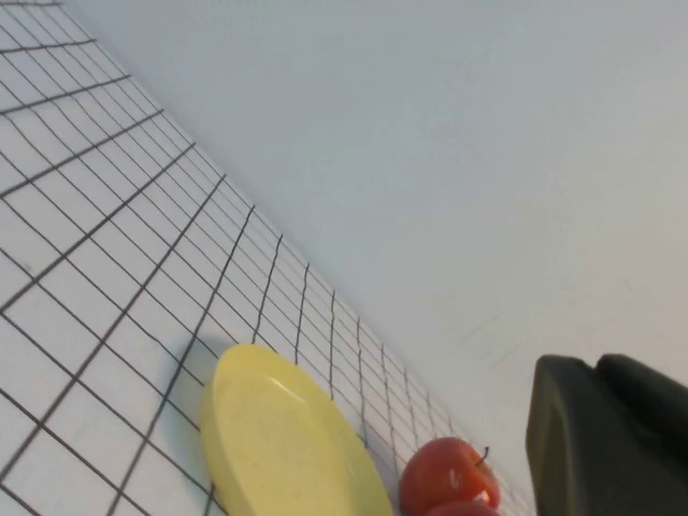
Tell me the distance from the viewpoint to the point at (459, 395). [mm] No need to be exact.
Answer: 861 millimeters
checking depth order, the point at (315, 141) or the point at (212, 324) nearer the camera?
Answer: the point at (212, 324)
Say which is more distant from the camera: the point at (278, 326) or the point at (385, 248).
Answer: the point at (385, 248)
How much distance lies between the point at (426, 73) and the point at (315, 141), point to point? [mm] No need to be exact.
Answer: 144 millimeters
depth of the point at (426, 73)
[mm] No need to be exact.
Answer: 719 millimeters
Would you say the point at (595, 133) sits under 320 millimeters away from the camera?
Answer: no
